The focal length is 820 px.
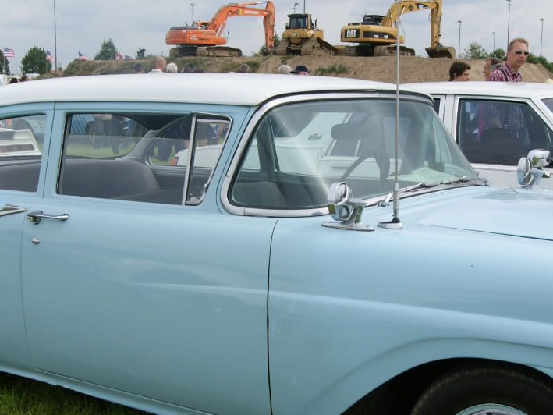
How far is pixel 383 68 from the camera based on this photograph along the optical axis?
4089cm

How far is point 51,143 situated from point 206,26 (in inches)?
1475

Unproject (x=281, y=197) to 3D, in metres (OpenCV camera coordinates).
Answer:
(0.02, -0.03, 2.96)

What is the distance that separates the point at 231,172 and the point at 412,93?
1.09 meters

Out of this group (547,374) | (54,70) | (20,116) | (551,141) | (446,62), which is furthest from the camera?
(446,62)

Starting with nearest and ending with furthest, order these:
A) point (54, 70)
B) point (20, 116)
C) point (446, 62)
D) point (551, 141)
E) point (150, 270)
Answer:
point (150, 270), point (20, 116), point (551, 141), point (54, 70), point (446, 62)

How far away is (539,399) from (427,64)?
39161mm

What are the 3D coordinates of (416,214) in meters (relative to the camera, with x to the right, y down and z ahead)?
(0.50, 0.03, 2.93)

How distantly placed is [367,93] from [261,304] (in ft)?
3.67

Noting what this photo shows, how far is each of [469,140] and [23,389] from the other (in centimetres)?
334

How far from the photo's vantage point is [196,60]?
132ft

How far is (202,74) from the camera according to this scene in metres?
3.69

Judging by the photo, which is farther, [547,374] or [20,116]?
[20,116]

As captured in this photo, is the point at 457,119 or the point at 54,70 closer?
the point at 457,119

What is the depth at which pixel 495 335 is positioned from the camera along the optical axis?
2362 millimetres

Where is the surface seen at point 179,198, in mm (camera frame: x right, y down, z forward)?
(-369, -33, 3161)

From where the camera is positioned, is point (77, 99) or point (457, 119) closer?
point (77, 99)

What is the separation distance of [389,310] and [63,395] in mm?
2055

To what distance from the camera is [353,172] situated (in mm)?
3173

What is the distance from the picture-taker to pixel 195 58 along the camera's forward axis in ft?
133

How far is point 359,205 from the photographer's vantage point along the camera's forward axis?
271cm

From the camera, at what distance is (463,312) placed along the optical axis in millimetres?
2433

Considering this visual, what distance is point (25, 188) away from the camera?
11.8 feet
